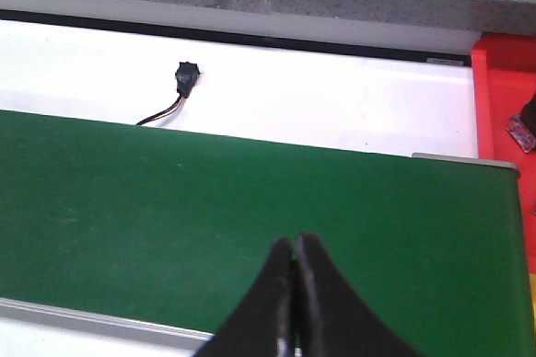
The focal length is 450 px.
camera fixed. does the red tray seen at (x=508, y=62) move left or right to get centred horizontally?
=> Left
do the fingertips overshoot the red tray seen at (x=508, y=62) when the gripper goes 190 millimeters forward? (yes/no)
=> No
